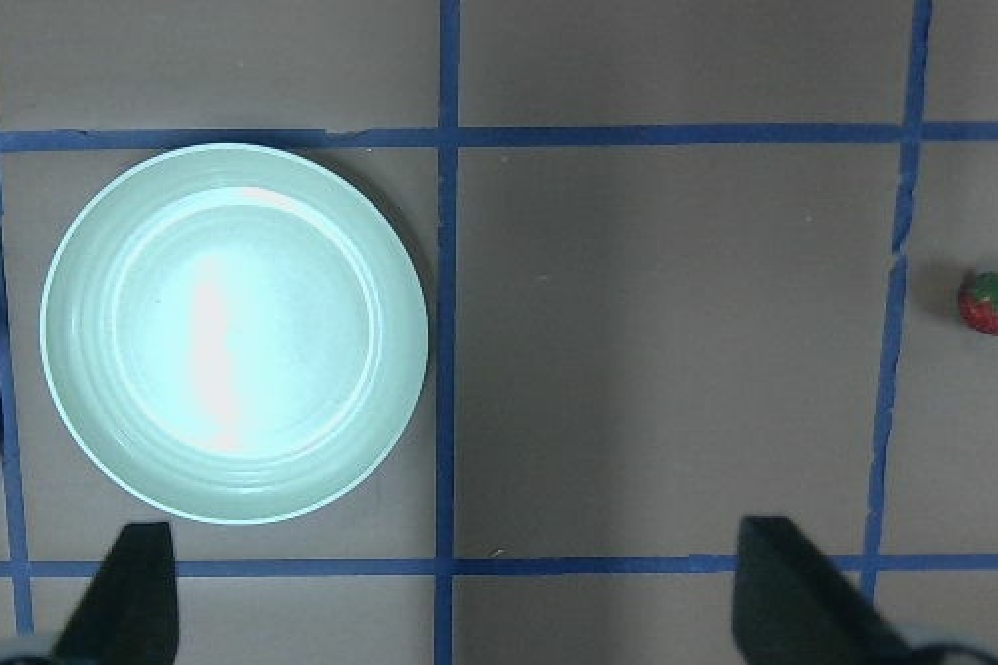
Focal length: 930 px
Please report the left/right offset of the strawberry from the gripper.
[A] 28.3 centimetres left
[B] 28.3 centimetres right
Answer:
[B]
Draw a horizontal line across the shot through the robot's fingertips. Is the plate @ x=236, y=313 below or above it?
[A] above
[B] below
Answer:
[A]
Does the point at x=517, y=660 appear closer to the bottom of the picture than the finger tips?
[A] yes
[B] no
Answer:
[A]
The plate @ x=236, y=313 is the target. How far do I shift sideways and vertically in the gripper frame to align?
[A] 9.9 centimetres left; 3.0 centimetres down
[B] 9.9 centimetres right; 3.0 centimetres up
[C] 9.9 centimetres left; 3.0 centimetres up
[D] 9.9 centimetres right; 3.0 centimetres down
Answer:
[A]
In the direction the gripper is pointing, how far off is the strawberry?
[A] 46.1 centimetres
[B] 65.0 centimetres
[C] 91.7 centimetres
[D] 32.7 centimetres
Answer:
[D]
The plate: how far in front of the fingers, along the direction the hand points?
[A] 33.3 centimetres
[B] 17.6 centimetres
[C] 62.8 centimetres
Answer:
[A]
